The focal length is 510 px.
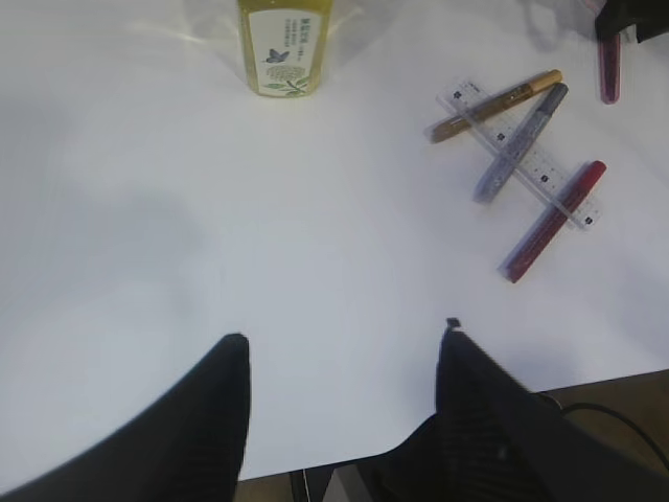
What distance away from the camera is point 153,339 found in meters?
0.39

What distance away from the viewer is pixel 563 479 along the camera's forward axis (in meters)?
0.07

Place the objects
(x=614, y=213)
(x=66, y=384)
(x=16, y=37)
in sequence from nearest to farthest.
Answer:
(x=66, y=384), (x=16, y=37), (x=614, y=213)

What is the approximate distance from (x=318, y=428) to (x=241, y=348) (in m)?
0.31

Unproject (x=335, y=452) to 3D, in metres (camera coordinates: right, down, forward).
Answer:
(0.000, 0.165, 0.391)

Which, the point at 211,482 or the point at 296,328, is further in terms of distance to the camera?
the point at 296,328

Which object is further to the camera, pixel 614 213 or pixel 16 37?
pixel 614 213

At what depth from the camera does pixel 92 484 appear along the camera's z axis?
65 millimetres

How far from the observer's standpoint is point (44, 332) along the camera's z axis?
37.9cm

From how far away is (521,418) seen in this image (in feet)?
0.27

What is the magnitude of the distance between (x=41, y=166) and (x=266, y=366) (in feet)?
0.76

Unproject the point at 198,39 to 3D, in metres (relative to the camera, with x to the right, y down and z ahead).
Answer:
(-0.113, -0.161, 0.427)

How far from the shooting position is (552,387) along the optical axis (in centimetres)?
42.0

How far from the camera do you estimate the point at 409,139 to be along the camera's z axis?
43.6cm

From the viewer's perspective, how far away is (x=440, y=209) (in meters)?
0.43

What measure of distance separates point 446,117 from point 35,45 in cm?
33.9

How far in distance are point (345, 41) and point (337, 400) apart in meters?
0.30

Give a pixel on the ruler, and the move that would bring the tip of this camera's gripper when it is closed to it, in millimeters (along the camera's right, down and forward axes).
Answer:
(523, 158), offset (159, -97, 324)
